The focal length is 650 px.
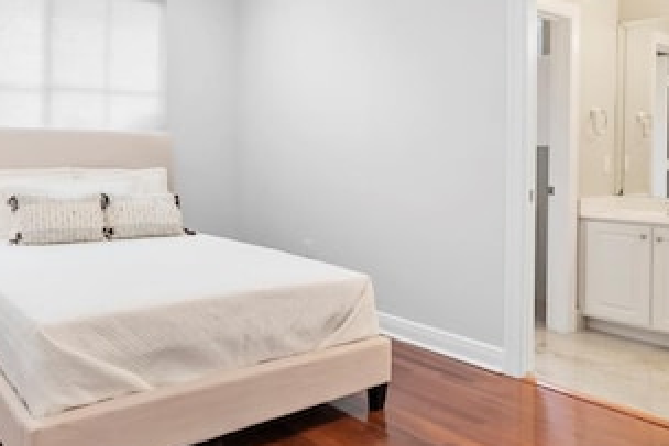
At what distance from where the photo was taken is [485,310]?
362 cm

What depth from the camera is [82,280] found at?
8.11 ft

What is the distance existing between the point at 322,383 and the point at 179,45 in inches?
127

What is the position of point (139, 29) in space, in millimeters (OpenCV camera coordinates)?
(-1442, -1416, 4655)

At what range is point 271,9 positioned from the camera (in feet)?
16.1

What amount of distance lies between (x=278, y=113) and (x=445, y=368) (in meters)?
2.32

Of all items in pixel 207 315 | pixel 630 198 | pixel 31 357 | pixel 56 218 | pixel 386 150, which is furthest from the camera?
pixel 630 198

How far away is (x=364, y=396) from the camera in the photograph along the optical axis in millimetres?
3163

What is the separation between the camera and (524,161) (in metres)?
3.41

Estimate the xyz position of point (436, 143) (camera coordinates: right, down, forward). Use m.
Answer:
(0.56, -0.45, 3.80)

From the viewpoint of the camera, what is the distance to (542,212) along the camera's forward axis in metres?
4.88

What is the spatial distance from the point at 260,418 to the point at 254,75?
3297 millimetres

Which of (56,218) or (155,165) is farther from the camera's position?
(155,165)

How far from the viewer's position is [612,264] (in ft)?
14.5

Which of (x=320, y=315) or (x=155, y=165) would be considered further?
(x=155, y=165)

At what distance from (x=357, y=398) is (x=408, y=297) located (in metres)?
1.04

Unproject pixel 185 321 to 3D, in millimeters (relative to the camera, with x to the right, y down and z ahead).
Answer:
(-535, 353, 2253)

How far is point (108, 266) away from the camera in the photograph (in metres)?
2.78

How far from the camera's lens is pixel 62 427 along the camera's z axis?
189 cm

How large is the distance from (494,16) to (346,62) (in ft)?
3.66

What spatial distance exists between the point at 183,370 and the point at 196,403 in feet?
0.41

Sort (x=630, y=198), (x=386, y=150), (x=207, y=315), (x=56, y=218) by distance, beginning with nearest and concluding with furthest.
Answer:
1. (x=207, y=315)
2. (x=56, y=218)
3. (x=386, y=150)
4. (x=630, y=198)

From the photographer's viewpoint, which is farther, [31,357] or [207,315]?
[207,315]
